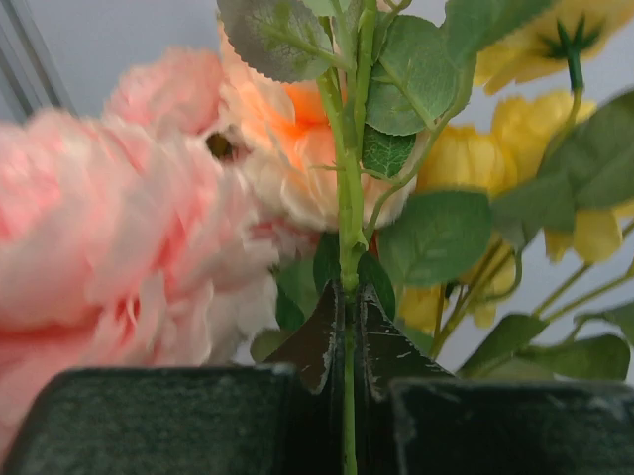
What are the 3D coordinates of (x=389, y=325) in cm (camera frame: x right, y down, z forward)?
(1.8, 2.1, 10.2)

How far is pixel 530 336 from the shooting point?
0.156 m

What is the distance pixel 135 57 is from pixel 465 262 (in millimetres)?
320

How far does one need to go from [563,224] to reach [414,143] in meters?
0.054

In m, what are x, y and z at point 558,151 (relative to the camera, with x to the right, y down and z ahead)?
(0.071, -0.025, 0.120)

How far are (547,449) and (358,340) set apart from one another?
0.067 metres

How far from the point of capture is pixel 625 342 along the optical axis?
14.2 centimetres

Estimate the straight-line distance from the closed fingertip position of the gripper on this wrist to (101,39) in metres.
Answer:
0.313

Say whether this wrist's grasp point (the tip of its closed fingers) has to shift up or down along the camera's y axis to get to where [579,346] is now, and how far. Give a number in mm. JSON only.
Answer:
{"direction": "down", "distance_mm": 21}

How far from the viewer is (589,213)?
0.402 feet

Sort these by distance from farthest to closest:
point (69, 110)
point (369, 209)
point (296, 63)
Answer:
point (69, 110) → point (369, 209) → point (296, 63)

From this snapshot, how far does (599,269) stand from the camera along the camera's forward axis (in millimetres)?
362

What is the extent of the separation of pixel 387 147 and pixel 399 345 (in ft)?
0.191

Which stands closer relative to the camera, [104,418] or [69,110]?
[104,418]

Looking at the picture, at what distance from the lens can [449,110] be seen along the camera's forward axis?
116mm

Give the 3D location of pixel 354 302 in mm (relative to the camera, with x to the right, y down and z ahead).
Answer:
(11, 18, 121)

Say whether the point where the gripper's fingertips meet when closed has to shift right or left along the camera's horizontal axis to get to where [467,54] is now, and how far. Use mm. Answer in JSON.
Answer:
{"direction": "right", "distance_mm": 28}

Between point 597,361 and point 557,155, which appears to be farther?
point 597,361

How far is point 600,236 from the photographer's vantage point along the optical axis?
127 mm

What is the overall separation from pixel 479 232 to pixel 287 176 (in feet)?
0.212

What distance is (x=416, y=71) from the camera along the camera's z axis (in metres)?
0.112

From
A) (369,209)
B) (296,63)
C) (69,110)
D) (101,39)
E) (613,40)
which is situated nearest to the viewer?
(296,63)

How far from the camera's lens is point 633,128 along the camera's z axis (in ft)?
0.365

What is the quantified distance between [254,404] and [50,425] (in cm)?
1.5

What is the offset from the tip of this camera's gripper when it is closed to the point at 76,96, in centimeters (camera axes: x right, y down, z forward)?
(-21.1, -13.6, 22.0)

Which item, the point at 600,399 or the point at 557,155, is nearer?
the point at 600,399

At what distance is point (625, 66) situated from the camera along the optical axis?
281 mm
